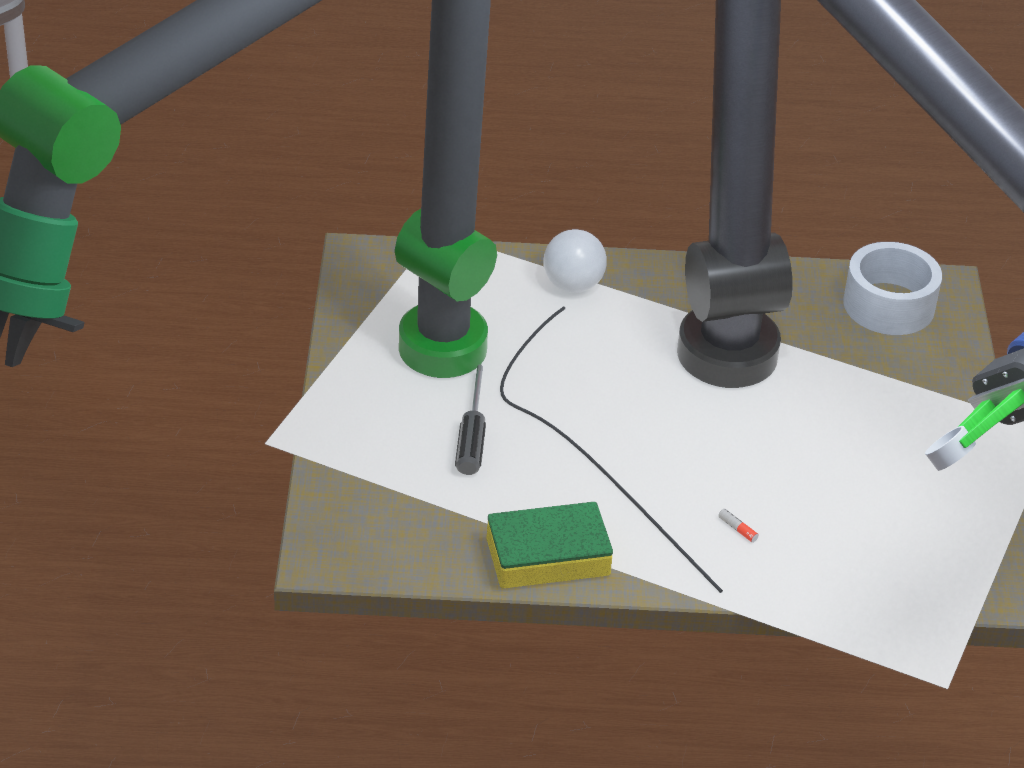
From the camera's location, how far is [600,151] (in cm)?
390.9

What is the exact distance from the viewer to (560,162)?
388.0 cm

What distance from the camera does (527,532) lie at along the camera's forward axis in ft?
6.965

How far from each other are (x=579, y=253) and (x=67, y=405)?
122.9 cm

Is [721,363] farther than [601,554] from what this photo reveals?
Yes

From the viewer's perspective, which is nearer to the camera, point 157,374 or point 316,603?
point 316,603

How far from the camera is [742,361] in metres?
2.315

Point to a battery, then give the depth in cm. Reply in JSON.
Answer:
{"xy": [738, 525], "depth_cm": 217.6}

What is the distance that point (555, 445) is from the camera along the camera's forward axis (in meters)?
2.261

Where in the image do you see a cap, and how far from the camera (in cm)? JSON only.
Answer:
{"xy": [948, 449], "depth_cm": 182.2}

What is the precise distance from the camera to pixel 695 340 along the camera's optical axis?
7.663ft

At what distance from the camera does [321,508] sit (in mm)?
2182

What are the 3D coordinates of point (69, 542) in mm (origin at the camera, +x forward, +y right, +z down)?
(3166, -609, 218)

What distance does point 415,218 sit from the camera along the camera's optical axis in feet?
7.421

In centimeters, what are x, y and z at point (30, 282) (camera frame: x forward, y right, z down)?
(181.8, -38.1, -8.0)

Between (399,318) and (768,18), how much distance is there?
20.25 inches

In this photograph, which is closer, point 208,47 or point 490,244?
point 208,47

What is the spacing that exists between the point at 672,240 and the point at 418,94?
0.576 meters

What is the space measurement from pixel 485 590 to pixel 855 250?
177.2 cm
